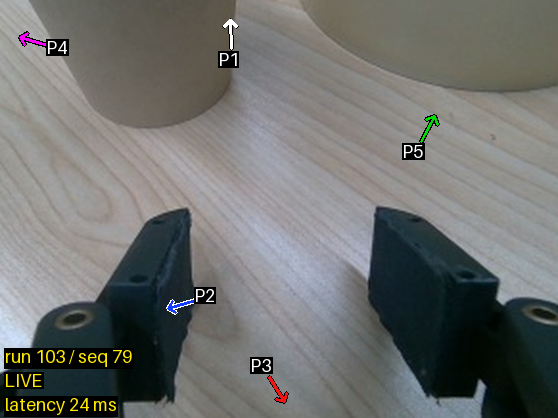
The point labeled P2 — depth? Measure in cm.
The depth is 6.7 centimetres.
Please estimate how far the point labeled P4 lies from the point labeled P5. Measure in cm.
approx 16.0 centimetres
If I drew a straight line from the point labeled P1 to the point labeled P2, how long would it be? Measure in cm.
~9.5 centimetres
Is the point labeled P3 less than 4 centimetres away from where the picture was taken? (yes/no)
no
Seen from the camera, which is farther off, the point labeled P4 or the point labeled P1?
The farther one is the point labeled P4.
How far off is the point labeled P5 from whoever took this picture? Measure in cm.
Looks like 14.7 centimetres.
